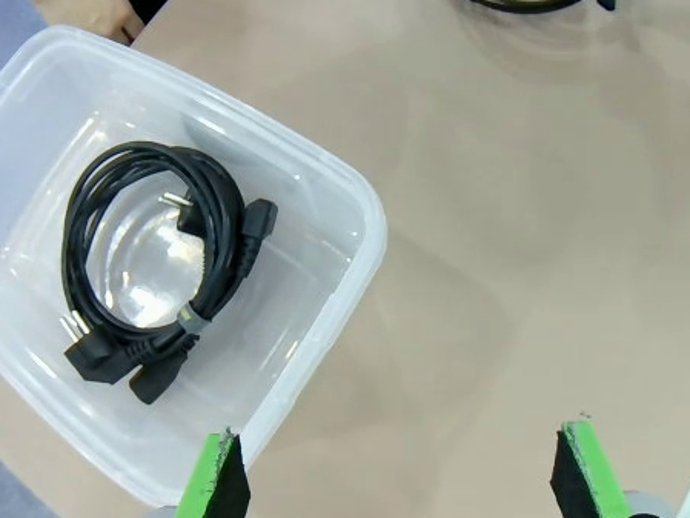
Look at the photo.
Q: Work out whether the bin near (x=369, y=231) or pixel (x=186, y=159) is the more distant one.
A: pixel (x=186, y=159)
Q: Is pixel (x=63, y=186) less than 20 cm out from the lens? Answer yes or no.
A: no
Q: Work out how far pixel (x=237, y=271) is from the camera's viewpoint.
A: around 35.1 cm
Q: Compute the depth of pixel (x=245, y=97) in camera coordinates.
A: around 45.3 cm
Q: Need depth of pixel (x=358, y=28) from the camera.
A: around 45.8 cm
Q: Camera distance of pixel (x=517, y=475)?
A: around 34.4 cm
